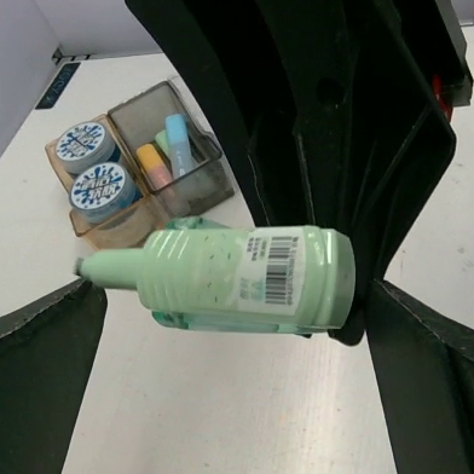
The real-world width of the pastel green marker at [204, 275] is close to 0.024m.
The camera sees the pastel green marker at [204, 275] at a depth of 0.105m.
